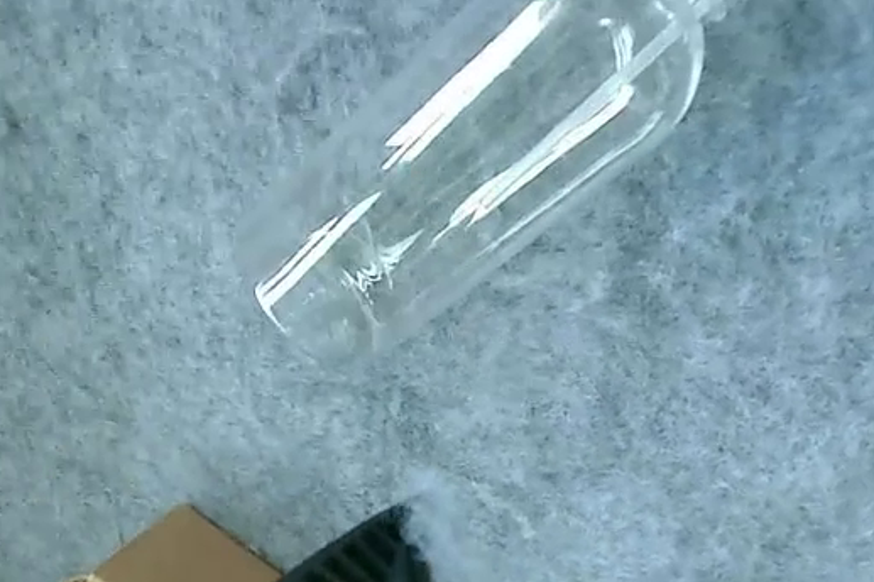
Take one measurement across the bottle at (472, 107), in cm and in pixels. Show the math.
True size ≈ 4.7 cm
Edges: (425, 46), (558, 217)
Size in pixels = √((558 − 425)² + (217 − 46)²) = 217 px
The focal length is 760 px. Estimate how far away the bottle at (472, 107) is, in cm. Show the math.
Distance = focal length × true size / size in pixels = 760 × 4.7 / 217 = 16.5 cm
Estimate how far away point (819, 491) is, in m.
0.18
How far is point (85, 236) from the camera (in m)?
0.20
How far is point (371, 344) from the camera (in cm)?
19.3
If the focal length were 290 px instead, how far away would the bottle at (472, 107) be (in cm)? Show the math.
Distance = focal length × true size / size in pixels = 290 × 4.7 / 217 = 6.3 cm
